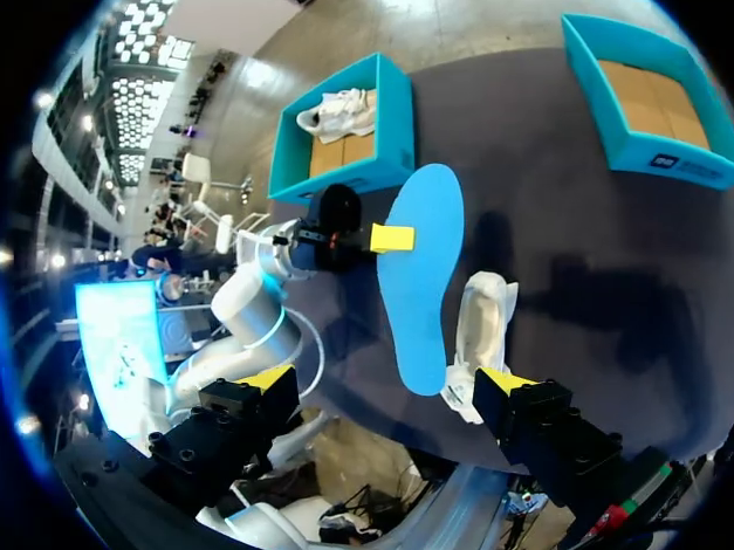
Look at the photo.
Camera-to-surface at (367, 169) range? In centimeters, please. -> 43.2 cm.
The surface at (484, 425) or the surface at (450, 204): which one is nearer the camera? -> The surface at (450, 204).
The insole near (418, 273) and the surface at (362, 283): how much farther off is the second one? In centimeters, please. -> 37.0 cm.
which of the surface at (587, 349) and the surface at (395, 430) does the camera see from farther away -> The surface at (395, 430).
